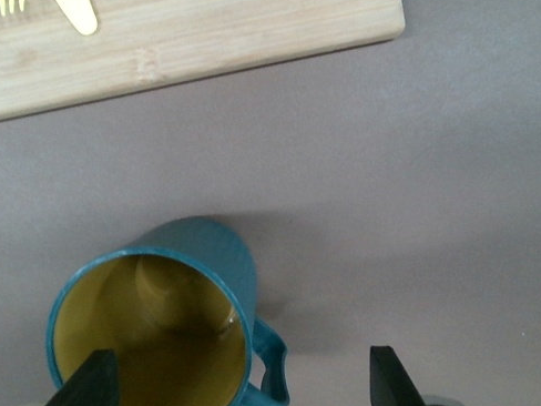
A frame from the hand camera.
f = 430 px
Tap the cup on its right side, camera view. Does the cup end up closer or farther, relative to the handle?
farther
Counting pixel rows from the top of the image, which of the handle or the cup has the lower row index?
the cup
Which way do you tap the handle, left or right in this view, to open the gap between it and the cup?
right
